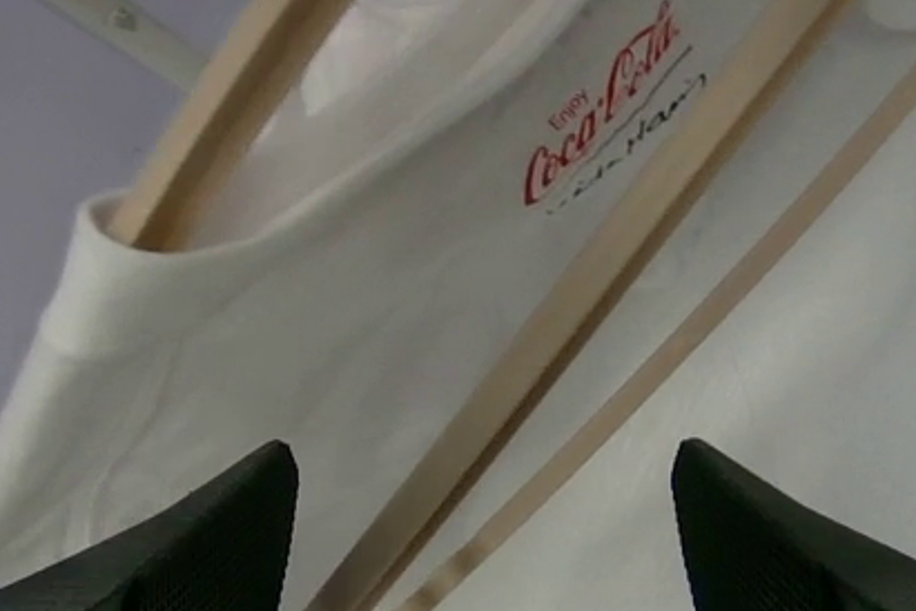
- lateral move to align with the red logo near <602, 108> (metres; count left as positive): -0.032
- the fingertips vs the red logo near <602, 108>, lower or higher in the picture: lower
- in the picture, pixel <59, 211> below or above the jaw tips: above
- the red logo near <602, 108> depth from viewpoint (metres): 0.248
